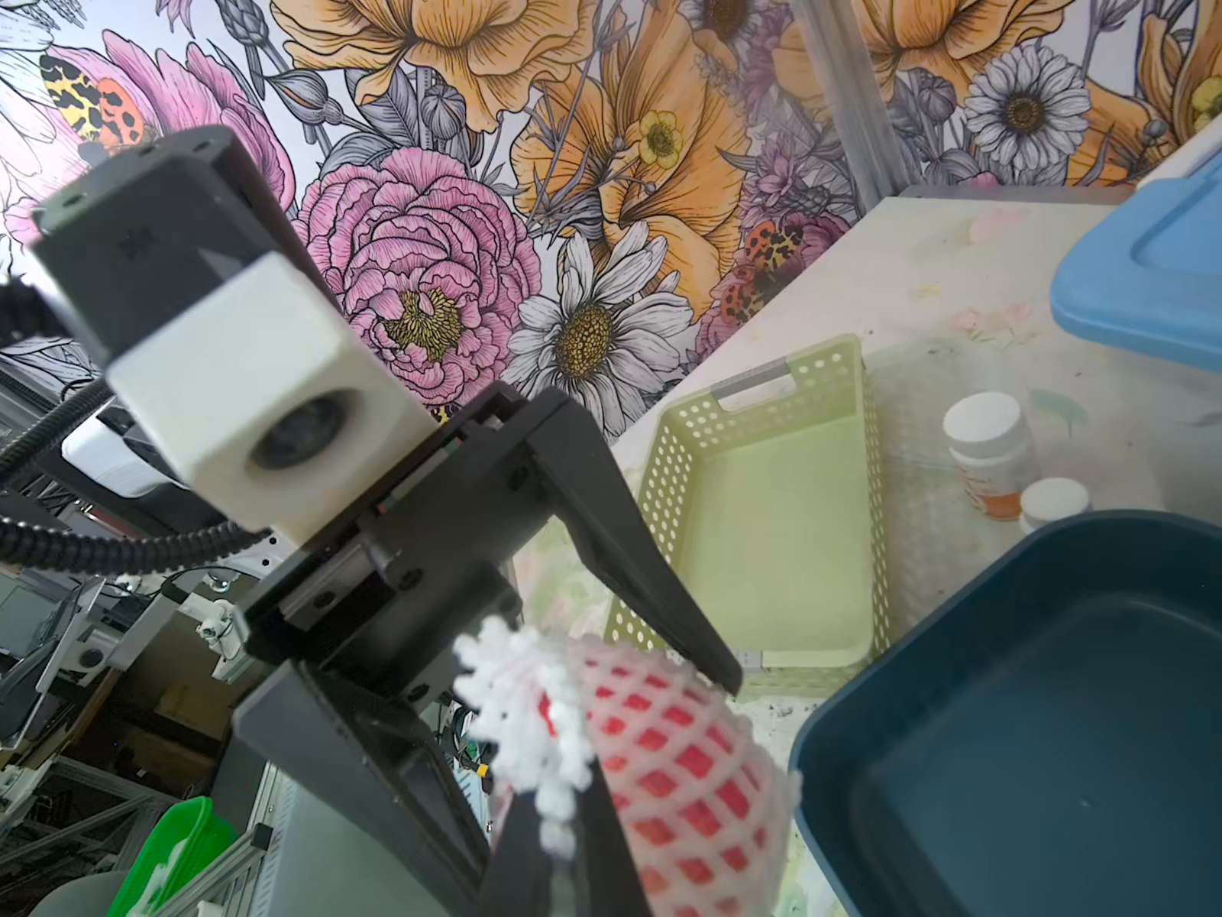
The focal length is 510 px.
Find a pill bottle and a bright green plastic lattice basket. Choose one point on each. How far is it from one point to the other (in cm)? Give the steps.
Pill bottle: at (984, 425), depth: about 33.1 cm
Bright green plastic lattice basket: at (761, 482), depth: about 53.1 cm
Difference across the image: about 7.7 cm
Depth difference = 53.1 - 33.1 = 20.0 cm
Straight-line distance = sqrt(difference across the image^2 + depth difference^2) = sqrt(7.7^2 + 20.0^2) = 21.4 cm
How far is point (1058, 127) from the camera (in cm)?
50.2
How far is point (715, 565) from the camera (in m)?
0.505
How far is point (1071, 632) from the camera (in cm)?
30.1
